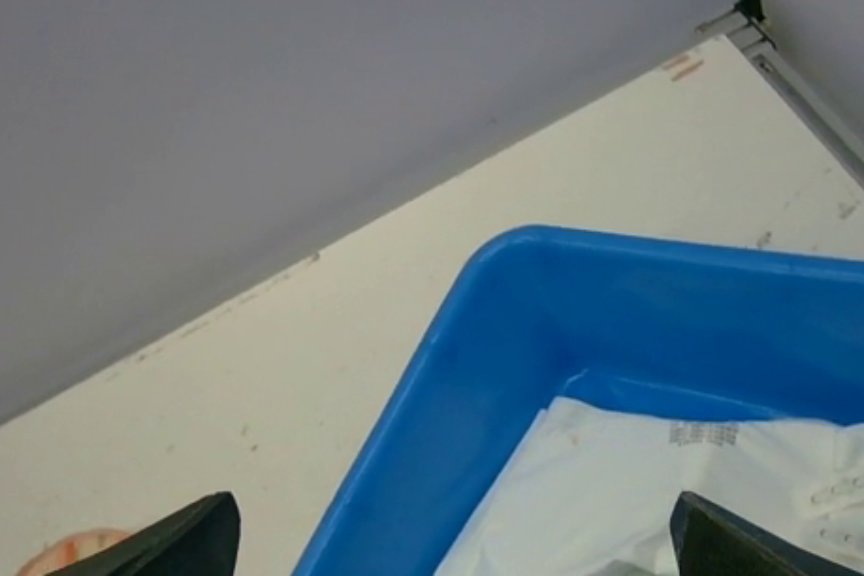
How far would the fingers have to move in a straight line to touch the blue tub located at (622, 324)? 35.4 cm
